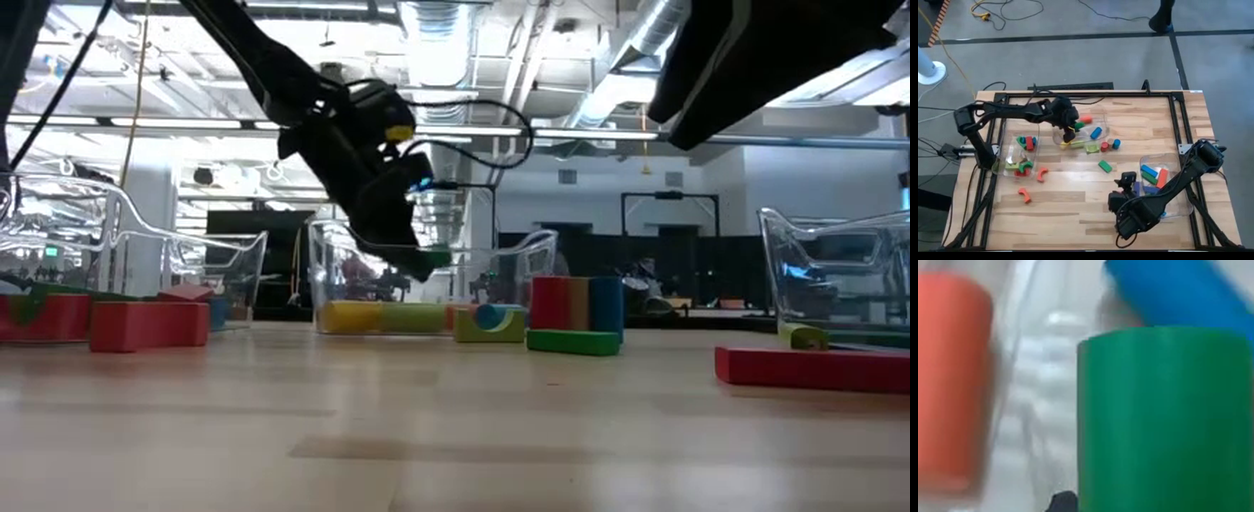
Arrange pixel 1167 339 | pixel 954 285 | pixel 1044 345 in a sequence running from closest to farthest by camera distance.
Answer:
pixel 1167 339, pixel 954 285, pixel 1044 345

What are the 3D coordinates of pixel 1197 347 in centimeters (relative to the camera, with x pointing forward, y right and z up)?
(8.0, 1.7, 0.6)

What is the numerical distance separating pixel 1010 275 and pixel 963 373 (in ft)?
0.200

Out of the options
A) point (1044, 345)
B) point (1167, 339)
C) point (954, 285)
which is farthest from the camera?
point (1044, 345)

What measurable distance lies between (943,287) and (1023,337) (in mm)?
39

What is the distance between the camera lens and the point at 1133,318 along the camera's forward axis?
199mm

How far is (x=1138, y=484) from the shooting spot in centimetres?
7.7

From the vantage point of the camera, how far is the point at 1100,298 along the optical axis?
0.203 m

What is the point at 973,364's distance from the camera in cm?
15.9

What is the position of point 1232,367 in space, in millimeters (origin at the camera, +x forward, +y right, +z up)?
(81, 22, 3)

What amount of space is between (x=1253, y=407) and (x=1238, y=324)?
8.5 cm

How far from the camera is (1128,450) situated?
78 millimetres

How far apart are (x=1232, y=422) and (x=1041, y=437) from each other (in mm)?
107

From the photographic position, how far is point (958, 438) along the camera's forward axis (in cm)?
14.9

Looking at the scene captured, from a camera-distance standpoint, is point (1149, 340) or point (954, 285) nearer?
point (1149, 340)

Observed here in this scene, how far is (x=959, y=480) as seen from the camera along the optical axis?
0.151 meters

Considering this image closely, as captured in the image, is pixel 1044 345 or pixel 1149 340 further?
pixel 1044 345

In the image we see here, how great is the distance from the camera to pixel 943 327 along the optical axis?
6.19 inches

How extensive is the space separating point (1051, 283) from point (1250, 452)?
136 mm

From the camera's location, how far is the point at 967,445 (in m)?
0.152

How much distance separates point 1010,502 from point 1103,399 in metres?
0.098

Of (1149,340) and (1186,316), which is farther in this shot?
(1186,316)

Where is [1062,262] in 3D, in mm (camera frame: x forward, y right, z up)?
(208, -9, 47)
